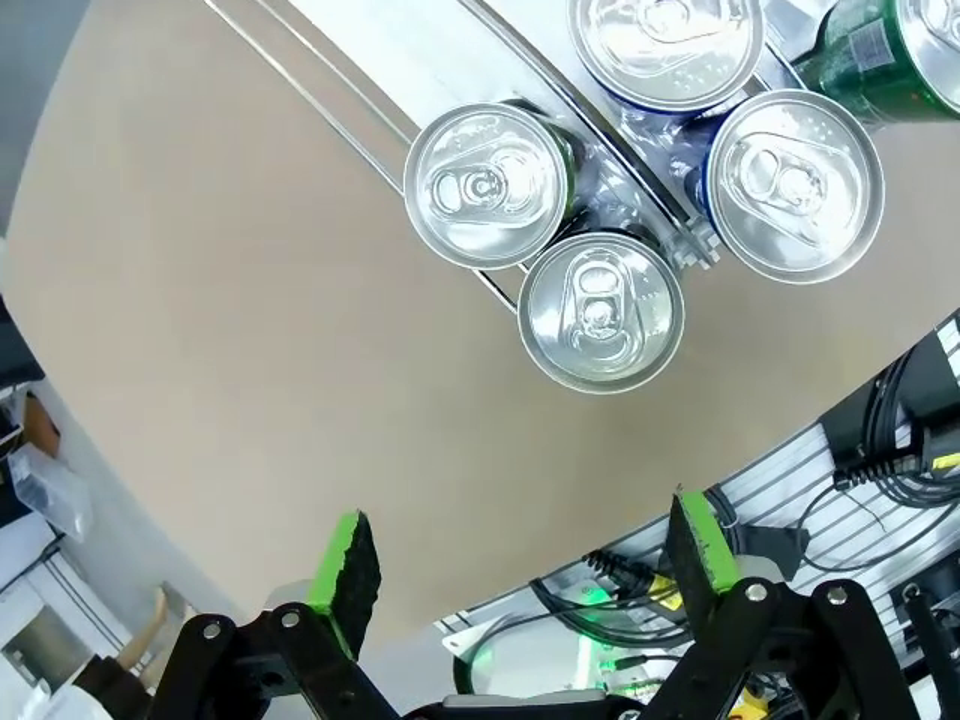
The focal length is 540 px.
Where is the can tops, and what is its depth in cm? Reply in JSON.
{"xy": [600, 311], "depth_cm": 16.3}
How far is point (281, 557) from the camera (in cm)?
45.5
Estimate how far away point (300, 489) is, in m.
0.410
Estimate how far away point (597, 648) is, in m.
0.529
